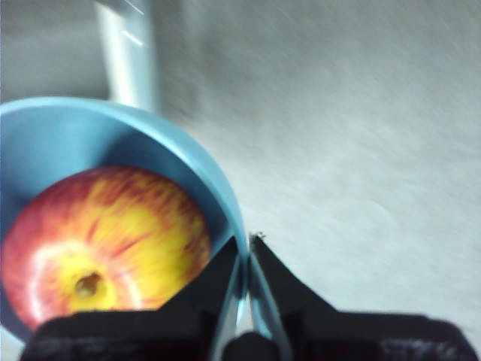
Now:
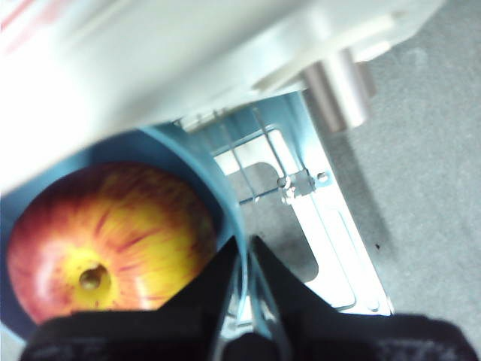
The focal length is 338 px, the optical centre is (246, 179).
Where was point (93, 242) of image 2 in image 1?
moved
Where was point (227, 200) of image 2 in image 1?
moved
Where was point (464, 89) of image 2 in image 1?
out of view
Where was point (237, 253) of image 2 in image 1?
on the gripper
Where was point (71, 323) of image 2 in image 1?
on the gripper
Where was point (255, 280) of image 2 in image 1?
on the gripper
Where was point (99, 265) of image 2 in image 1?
moved
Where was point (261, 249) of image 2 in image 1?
on the gripper
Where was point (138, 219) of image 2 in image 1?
moved
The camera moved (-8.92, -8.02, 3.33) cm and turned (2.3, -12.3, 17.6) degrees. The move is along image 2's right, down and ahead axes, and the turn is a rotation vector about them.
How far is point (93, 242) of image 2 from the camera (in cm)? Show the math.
Same point in image 1: it moved, so can't triangulate
Depth by eye ≈ 11.6 cm
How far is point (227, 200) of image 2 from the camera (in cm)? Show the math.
Same point in image 1: it moved, so can't triangulate
Depth by eye ≈ 11.3 cm
